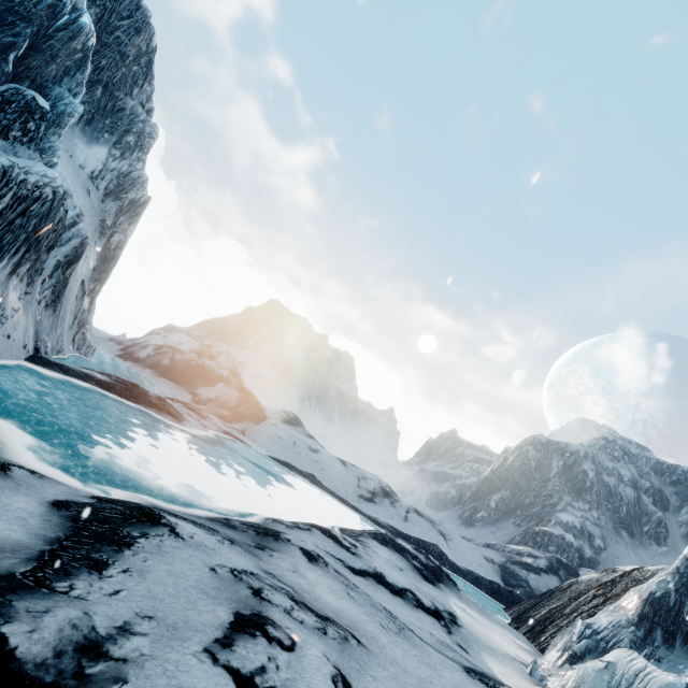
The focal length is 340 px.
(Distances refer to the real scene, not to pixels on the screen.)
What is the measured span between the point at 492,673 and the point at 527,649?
5531 millimetres

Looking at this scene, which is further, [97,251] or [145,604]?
[97,251]

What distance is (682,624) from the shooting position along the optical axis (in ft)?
34.6

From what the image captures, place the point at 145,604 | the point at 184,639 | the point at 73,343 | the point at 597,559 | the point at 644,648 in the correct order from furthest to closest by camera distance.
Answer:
the point at 597,559
the point at 73,343
the point at 644,648
the point at 145,604
the point at 184,639

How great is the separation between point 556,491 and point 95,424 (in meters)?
57.6

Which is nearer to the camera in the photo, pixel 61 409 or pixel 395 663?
pixel 395 663

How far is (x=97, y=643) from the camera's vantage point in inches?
102

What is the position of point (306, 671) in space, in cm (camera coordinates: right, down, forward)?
(-36, 313, 329)

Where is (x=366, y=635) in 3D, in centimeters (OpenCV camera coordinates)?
(33, 441, 520)

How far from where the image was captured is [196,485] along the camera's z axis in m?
11.2

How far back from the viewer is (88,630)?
2662 mm

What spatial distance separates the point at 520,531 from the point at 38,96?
187ft

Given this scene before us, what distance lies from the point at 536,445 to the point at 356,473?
1545 inches

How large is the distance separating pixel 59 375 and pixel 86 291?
11383 millimetres

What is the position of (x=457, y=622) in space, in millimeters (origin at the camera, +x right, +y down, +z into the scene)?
(3542, 8711, 10742)

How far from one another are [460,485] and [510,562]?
28.9m

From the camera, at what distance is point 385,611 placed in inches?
265

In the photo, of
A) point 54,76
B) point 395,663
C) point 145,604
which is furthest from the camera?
point 54,76

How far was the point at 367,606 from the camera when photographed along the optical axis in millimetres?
6352

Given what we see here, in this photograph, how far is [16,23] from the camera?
11.0 meters

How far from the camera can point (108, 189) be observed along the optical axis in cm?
2214

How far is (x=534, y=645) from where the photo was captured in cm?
1339
